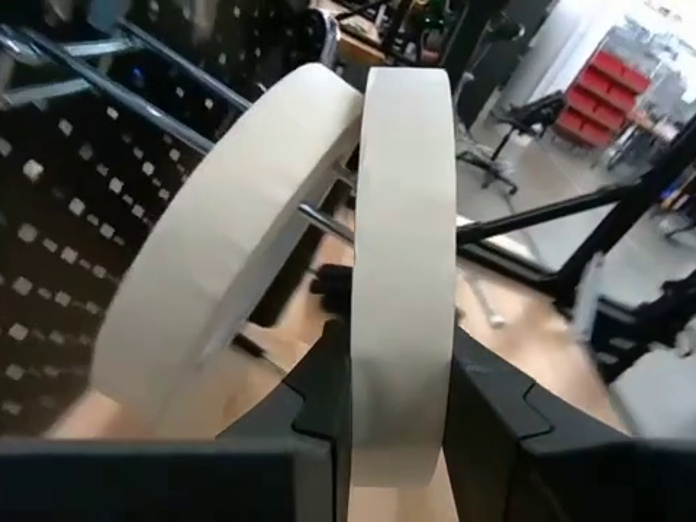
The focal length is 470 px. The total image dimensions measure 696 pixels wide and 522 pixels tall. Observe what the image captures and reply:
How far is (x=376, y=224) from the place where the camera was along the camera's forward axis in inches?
3.46

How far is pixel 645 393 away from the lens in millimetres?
2386

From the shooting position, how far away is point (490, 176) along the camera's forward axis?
13.533 feet

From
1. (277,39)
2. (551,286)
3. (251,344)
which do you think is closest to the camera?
(277,39)

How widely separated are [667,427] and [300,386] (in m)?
2.776

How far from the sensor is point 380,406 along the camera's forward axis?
0.288 ft

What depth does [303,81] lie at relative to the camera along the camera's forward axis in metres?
0.111

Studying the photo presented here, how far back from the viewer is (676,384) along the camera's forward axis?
264.1 centimetres

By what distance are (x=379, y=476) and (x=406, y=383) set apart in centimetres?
2.6

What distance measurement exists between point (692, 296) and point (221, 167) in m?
0.965

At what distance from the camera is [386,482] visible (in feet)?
0.333

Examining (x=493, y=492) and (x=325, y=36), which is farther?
(x=325, y=36)

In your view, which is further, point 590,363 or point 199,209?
point 590,363

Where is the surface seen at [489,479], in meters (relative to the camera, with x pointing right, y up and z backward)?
(0.022, -0.034, -0.072)

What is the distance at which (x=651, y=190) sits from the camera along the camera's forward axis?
708 mm

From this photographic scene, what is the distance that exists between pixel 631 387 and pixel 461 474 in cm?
278.1

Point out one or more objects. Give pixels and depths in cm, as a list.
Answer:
- white tape roll (406, 248): 8.7 cm

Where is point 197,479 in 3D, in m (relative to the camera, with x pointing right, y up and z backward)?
(-0.011, -0.017, -0.036)
